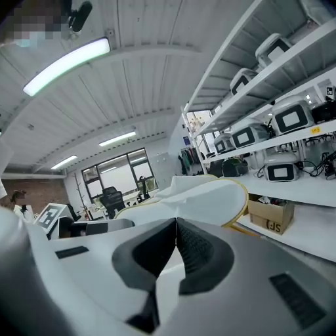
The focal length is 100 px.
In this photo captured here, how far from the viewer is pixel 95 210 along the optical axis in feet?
12.59

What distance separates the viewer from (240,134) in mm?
773

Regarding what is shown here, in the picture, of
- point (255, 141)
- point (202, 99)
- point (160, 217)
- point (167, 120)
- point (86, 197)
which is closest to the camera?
point (160, 217)

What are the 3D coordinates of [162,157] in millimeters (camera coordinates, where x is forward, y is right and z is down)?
(4276, -274, -467)

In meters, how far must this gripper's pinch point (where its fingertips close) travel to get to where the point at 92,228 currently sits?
0.13

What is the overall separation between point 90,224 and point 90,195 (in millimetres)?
5730

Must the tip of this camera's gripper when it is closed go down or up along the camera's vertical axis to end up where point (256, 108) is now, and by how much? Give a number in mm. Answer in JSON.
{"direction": "up", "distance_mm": 803}

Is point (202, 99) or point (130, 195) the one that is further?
point (130, 195)

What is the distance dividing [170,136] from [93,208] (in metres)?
4.96

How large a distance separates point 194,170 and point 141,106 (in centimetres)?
344.9

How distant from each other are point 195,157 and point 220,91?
3.46 meters

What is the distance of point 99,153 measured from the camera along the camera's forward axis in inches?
168.51

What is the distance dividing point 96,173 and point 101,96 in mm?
3940

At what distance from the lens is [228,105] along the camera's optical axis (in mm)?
681

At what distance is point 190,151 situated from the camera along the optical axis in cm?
449.6

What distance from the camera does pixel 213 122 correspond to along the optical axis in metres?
0.98

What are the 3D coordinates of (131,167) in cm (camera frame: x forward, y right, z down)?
(467.5, -175.6, -2.0)

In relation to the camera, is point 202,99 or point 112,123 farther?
point 112,123

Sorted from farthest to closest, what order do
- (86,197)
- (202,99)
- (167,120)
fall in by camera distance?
(86,197), (167,120), (202,99)

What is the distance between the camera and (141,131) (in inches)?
151.15

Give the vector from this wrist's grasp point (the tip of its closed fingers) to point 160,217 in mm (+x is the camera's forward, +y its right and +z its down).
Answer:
(59, -16, 30)

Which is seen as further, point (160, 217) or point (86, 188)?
point (86, 188)

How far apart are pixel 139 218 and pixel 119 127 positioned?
3.10m

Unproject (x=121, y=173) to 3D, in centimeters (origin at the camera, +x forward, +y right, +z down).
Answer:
(459.9, -223.4, 26.0)

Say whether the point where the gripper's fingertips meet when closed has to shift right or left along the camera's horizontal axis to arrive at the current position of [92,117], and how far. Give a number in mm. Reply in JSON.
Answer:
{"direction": "left", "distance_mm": 1876}

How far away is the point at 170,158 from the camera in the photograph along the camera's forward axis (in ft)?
14.28

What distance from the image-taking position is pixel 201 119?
137.3 cm
